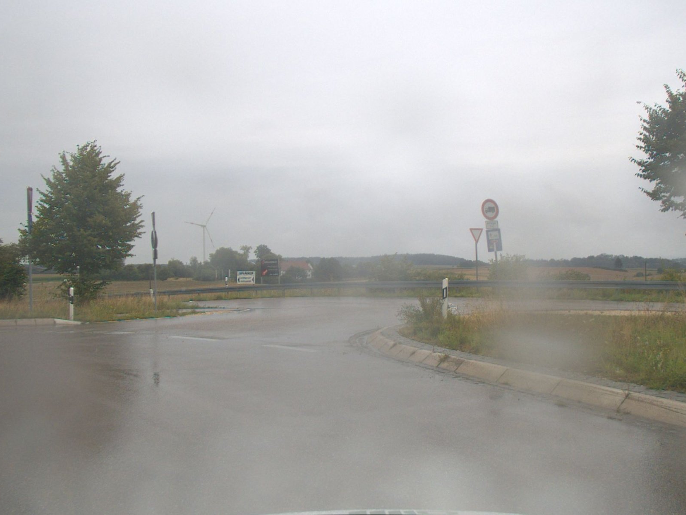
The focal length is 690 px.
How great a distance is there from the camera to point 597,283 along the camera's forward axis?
1139 inches

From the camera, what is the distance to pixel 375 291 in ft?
134

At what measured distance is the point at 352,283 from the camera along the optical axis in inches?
1521

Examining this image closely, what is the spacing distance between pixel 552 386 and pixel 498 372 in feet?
3.30

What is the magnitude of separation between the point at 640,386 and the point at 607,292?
22649 millimetres

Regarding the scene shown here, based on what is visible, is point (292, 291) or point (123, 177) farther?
point (292, 291)

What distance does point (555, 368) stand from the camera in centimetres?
886

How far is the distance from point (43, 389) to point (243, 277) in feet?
71.9

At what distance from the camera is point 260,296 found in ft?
139

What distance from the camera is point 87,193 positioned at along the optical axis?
1082 inches

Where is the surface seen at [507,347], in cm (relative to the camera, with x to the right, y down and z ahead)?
(237, 123, 987)

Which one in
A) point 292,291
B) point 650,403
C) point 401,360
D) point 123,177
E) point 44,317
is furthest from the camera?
point 292,291

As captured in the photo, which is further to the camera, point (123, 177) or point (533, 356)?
point (123, 177)

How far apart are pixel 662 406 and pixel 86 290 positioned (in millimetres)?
25531

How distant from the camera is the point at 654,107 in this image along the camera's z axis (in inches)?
598

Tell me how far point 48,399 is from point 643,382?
1875cm

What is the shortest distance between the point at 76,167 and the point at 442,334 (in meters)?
20.8

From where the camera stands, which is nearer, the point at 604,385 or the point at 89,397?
the point at 604,385

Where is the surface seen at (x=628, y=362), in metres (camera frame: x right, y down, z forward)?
(3.56, 1.25, 8.52)

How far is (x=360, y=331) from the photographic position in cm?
1592

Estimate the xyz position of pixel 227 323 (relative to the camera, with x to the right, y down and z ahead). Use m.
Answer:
(-3.19, 1.74, 19.24)

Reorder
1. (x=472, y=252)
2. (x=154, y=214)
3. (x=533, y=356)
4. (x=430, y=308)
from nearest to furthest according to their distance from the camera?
(x=533, y=356), (x=430, y=308), (x=472, y=252), (x=154, y=214)

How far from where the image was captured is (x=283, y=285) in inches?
1635
